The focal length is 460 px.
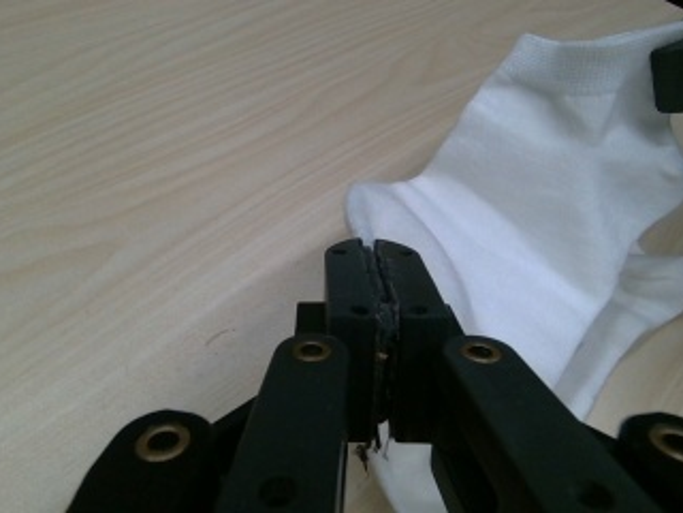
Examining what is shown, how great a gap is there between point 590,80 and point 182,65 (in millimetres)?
210

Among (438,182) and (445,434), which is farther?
(438,182)

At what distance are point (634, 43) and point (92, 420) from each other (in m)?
0.217

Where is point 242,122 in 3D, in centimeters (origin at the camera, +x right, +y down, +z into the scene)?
(-5.2, -7.0, 24.1)

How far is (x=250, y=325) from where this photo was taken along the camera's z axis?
175 mm

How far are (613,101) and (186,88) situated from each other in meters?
0.203

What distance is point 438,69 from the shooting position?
300mm

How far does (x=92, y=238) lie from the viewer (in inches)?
7.34

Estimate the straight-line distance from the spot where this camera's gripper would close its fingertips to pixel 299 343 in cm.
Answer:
4.3

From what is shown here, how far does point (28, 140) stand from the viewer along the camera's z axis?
21.2cm

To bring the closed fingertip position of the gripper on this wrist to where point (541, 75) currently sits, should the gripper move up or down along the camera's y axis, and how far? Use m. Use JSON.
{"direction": "up", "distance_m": 0.073}

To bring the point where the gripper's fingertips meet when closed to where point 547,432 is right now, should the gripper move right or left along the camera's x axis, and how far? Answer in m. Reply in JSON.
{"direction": "right", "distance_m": 0.018}

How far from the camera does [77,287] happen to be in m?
0.173

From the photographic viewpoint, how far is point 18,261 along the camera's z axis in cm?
17.5

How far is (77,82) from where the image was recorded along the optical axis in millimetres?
240

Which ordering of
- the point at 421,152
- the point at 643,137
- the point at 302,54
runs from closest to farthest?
the point at 643,137 → the point at 421,152 → the point at 302,54

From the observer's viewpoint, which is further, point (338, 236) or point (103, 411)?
point (338, 236)

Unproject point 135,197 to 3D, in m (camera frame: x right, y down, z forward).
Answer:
(-0.091, -0.026, 0.202)

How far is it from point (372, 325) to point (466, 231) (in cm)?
12.0

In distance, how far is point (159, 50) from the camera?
0.267 metres

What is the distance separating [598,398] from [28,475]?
19.9 cm

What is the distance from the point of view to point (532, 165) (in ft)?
0.589

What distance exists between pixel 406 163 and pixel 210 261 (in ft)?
0.376

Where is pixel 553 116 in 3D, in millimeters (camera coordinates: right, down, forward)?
(78, -52, 173)

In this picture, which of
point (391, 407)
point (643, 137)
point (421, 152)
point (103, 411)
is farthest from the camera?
point (421, 152)

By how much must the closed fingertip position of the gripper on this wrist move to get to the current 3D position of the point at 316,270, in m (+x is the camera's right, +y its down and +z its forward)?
(-0.017, -0.002, 0.081)

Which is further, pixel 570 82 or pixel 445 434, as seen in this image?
pixel 570 82
